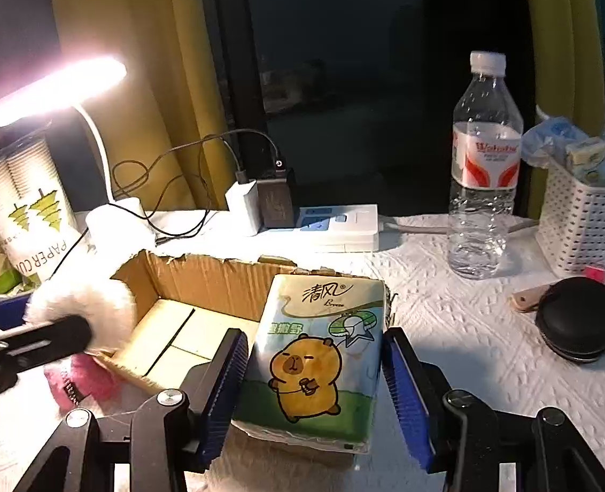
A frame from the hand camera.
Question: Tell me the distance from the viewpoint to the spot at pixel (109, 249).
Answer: around 16.7 inches

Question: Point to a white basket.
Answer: (586, 220)

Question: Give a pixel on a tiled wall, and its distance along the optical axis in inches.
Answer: no tiled wall in this image

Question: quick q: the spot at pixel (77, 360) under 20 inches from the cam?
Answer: yes

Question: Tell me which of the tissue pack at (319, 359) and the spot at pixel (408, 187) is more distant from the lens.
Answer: the spot at pixel (408, 187)

